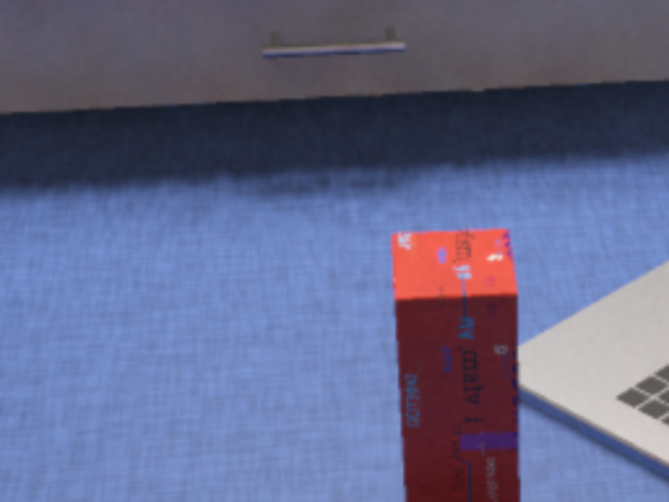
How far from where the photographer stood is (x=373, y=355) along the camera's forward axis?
4.243ft

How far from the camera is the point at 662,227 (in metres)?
1.422

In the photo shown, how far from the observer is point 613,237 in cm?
141.3

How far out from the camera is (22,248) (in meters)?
1.447
